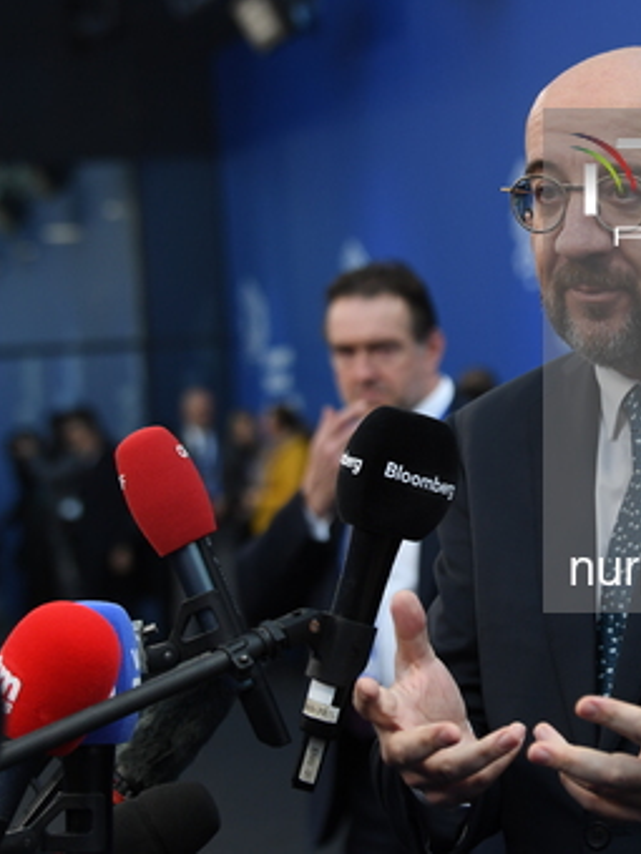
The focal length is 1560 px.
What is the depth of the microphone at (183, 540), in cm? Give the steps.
Edge pixels: (155, 426), (263, 743)
Actual size across the line of sight ≈ 29.1 cm
Size in pixels = √((263 − 155)² + (743 − 426)²) = 335 px
Distance = focal length × actual size / size in pixels = 1560 × 29.1 / 335 = 135.5 cm
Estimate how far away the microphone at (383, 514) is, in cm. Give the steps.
Edge pixels: (371, 413), (313, 790)
Actual size across the line of sight ≈ 32.3 cm
Size in pixels = √((371 − 313)² + (790 − 413)²) = 381 px
Distance = focal length × actual size / size in pixels = 1560 × 32.3 / 381 = 132.3 cm
